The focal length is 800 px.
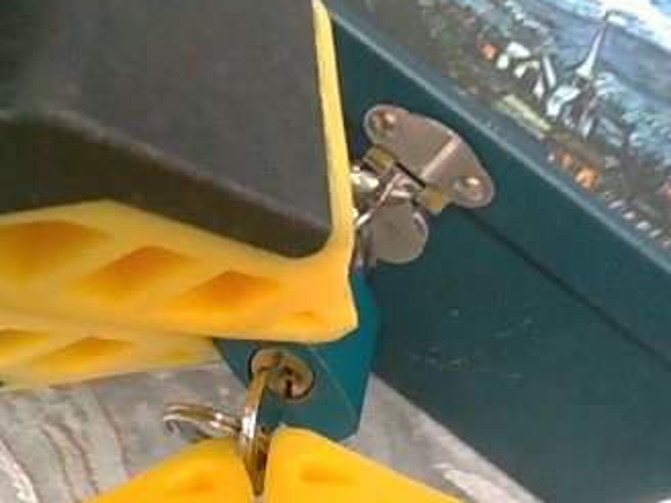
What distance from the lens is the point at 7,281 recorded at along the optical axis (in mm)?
58

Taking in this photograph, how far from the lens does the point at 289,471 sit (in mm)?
84

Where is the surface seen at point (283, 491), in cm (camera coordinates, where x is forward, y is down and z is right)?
(7.9, 2.3, -0.5)

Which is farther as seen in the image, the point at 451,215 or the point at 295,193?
the point at 451,215

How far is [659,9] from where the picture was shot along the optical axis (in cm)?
15.1

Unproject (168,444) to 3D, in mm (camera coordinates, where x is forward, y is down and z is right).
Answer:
(152, 36, -32)

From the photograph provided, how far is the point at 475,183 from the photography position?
4.72 inches

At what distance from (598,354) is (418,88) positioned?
54 millimetres

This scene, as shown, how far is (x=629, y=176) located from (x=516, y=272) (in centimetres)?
2.2

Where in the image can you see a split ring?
(201, 416)

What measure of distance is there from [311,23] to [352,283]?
60 millimetres

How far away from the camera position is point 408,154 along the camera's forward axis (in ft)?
0.396

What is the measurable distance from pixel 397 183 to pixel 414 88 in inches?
0.59

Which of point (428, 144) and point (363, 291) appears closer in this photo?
point (428, 144)

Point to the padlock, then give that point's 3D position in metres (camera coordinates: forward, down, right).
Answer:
(322, 358), at (0.110, 0.014, -0.002)

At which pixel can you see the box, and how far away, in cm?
[657,54], 14.4 cm

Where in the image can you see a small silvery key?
(256, 416)

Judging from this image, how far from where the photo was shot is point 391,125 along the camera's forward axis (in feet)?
0.389

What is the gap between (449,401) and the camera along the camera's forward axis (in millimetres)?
166

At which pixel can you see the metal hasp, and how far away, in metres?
[420,168], 0.121 metres

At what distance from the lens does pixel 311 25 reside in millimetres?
81

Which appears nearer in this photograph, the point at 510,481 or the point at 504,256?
the point at 504,256
